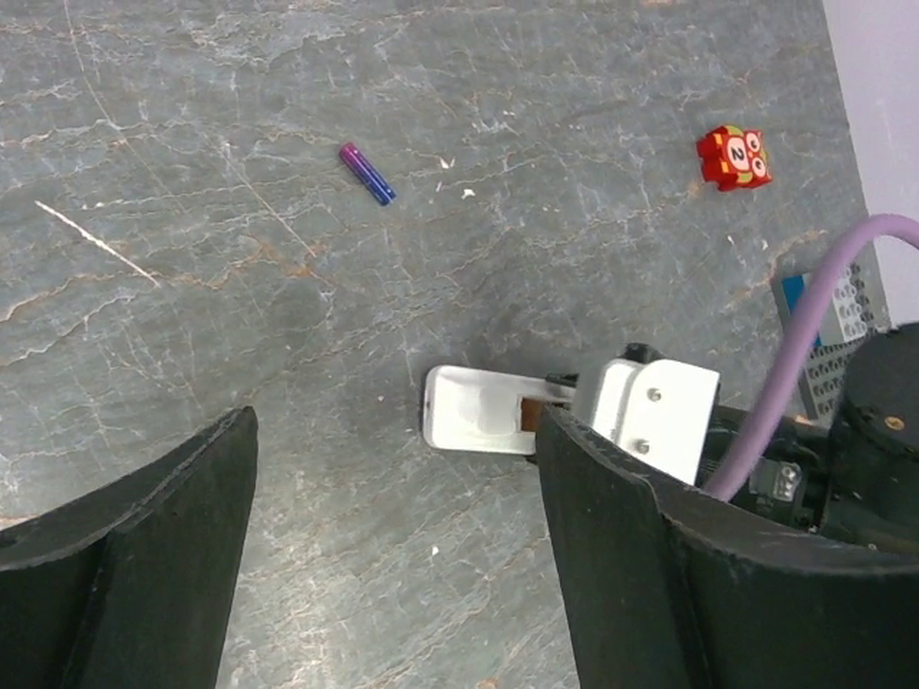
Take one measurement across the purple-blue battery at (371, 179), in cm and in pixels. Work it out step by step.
Actual span ≈ 4.5 cm
Edges: (342, 145), (391, 202)
Span in pixels = √((391 − 342)² + (202 − 145)²) = 75 px
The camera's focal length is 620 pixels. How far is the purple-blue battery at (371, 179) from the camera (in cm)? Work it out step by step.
Depth = focal length × actual span ÷ span in pixels = 620 × 4.5 ÷ 75 = 37.2 cm
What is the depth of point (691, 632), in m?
0.072
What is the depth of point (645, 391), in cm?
23.2
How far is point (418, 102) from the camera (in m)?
0.415
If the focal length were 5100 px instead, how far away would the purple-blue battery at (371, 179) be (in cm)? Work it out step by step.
Depth = focal length × actual span ÷ span in pixels = 5100 × 4.5 ÷ 75 = 306.0 cm
